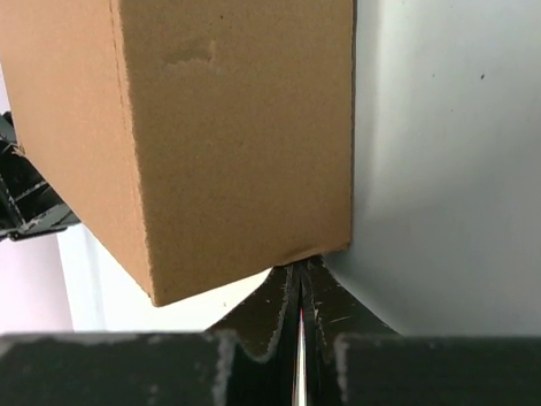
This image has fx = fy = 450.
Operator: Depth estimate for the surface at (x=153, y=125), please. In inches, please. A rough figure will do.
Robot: It's roughly 4 in from the lens.
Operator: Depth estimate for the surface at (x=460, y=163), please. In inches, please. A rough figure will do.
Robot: It's roughly 4 in from the lens.
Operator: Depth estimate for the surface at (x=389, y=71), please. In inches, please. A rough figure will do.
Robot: It's roughly 4 in from the lens.
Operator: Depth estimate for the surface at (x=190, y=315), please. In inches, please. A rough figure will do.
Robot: It's roughly 11 in from the lens.
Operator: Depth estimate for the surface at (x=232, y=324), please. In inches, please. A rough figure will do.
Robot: It's roughly 3 in from the lens.
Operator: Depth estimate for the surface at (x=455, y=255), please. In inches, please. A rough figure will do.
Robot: It's roughly 4 in from the lens.
